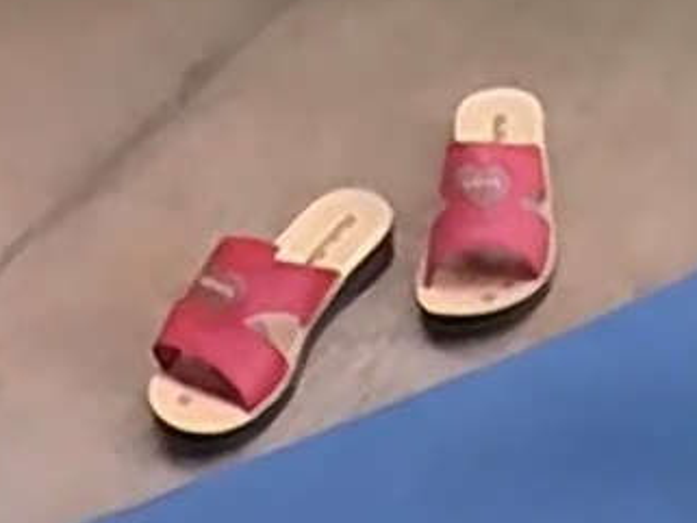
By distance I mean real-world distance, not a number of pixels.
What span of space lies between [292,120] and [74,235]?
0.181 metres

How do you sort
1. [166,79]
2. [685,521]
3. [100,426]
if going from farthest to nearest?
[166,79] → [100,426] → [685,521]

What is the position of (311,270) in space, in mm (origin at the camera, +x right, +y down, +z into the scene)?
(-24, 6, 1086)

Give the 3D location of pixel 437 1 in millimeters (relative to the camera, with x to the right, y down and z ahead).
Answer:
(71, -206, 1344)

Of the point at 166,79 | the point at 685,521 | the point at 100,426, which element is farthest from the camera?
the point at 166,79

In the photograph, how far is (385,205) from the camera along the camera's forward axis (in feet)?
3.709

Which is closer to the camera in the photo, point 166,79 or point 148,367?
point 148,367

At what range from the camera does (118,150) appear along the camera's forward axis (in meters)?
1.250

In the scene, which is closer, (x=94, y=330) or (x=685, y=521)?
(x=685, y=521)

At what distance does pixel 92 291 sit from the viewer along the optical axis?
1.140m

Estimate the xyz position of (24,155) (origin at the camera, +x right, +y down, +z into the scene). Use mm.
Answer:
(-234, -77, 1245)

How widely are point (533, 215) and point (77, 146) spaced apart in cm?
36.1

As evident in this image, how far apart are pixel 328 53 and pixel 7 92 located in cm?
24.7

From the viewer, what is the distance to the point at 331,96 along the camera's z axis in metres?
1.261

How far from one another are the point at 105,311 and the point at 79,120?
204 mm

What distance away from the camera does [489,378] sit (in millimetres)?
966

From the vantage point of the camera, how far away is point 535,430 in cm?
94.9

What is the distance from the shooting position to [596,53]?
4.184 feet

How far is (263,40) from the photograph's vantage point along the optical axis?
4.417 ft

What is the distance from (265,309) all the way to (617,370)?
229 millimetres

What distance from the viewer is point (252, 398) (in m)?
1.029

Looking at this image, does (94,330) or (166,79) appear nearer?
(94,330)

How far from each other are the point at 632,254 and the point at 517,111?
0.146 metres
